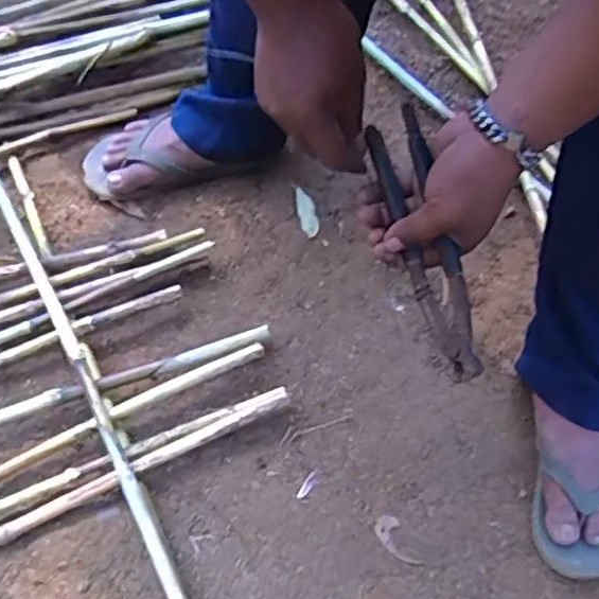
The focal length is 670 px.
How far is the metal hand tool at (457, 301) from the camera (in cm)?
53.6
